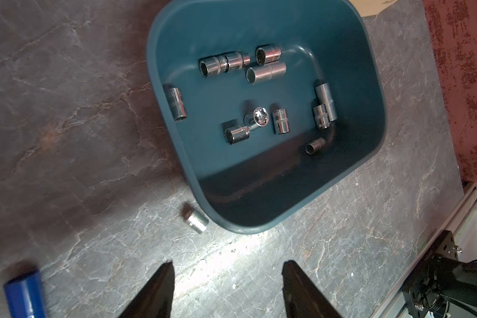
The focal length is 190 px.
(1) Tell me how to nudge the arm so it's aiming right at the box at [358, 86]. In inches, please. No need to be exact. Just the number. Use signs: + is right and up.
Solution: (+6, +3)
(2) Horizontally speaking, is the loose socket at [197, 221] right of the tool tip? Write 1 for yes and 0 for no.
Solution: 0
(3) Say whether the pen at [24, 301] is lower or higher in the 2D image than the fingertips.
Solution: lower
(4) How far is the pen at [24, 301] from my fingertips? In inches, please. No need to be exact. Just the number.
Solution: 6
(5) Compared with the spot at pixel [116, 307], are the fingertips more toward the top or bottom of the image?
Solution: top
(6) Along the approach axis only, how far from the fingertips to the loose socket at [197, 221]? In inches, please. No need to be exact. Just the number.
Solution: 3
